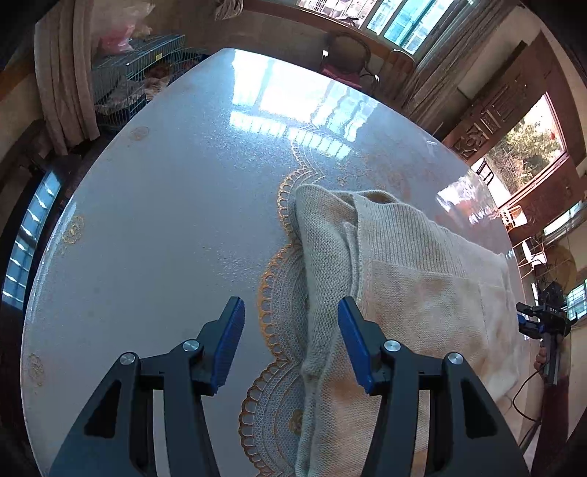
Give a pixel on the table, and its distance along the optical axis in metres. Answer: <165, 239>, 0.151 m
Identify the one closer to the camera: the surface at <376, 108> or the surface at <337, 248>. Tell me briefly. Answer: The surface at <337, 248> is the nearer one.
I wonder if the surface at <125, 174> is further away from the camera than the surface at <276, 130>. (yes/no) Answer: no
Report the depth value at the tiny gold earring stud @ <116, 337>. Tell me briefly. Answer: I can't tell, because I don't see any tiny gold earring stud.
